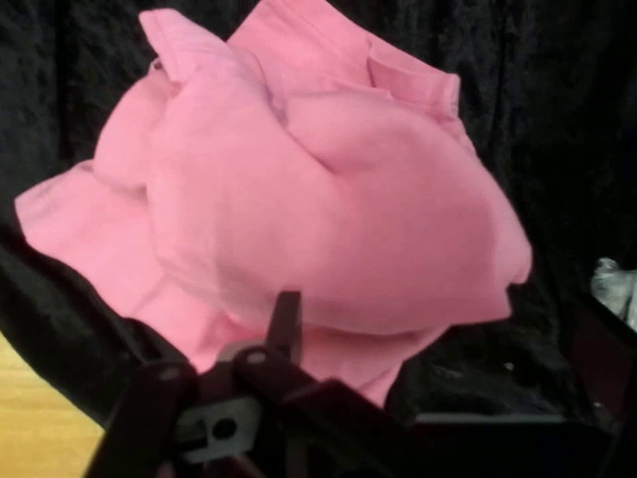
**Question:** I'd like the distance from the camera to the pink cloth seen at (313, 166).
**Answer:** It's roughly 6.4 inches from the lens.

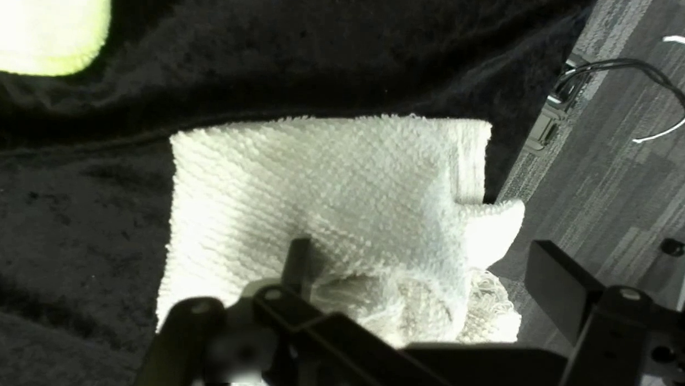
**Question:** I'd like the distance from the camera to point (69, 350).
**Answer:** It's roughly 8.8 inches from the lens.

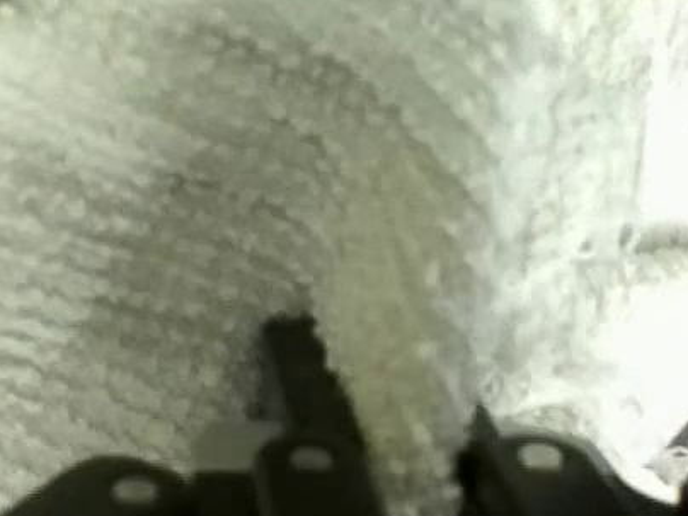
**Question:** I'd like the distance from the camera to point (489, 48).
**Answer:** It's roughly 6.5 inches from the lens.

